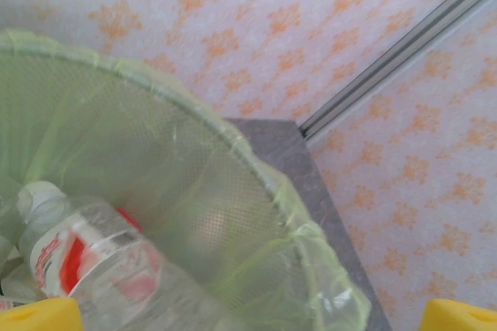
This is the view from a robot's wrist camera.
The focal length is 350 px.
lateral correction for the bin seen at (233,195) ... Left.
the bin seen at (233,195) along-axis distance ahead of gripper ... 139 millimetres.
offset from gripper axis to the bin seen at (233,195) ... 11 millimetres left and 36 millimetres down.
